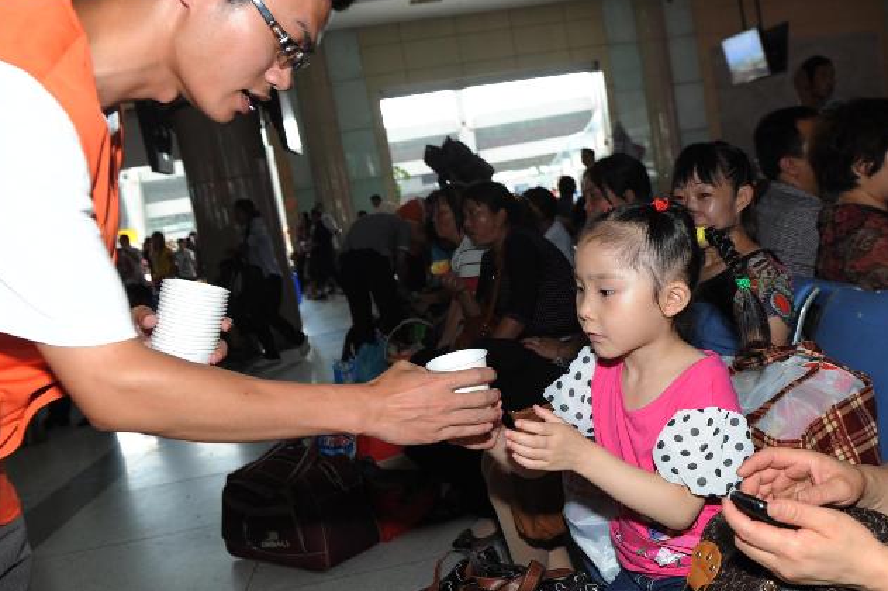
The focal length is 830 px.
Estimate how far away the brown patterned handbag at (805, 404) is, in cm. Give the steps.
Endpoints: (738, 401), (875, 401)
Actual size ≈ 30.3 cm
Size in pixels = 875 - 738 = 137 px
Depth = focal length · actual size / size in pixels = 830 · 30.3 / 137 = 183.6 cm
